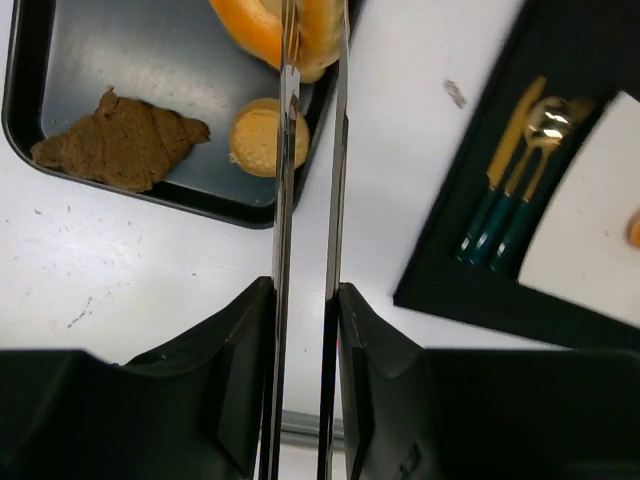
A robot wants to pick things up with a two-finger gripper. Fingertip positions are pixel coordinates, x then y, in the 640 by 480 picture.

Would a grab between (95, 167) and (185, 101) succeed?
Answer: No

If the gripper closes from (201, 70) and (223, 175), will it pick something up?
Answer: No

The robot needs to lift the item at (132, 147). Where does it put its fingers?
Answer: [[85, 94], [173, 185]]

